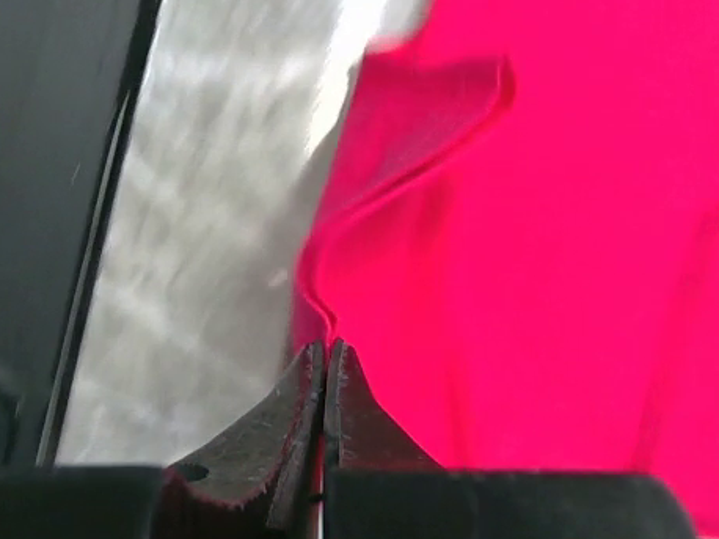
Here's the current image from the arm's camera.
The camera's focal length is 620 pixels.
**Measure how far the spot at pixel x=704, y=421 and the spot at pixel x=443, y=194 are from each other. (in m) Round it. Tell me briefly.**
distance from the spot at pixel x=704, y=421 to the spot at pixel x=443, y=194 is roughly 0.19m

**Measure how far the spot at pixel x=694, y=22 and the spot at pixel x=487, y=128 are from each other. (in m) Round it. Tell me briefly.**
distance from the spot at pixel x=694, y=22 to the spot at pixel x=487, y=128 is roughly 0.13m

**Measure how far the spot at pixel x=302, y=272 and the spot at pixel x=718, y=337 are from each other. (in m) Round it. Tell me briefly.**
distance from the spot at pixel x=302, y=272 to the spot at pixel x=718, y=337 is roughly 0.23m

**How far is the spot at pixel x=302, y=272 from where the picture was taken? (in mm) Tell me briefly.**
In this image, the depth of the spot at pixel x=302, y=272 is roughly 273mm.

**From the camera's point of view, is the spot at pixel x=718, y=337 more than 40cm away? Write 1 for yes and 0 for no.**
0

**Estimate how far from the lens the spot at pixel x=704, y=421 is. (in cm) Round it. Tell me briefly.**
Measured from the camera, the spot at pixel x=704, y=421 is 33cm away.

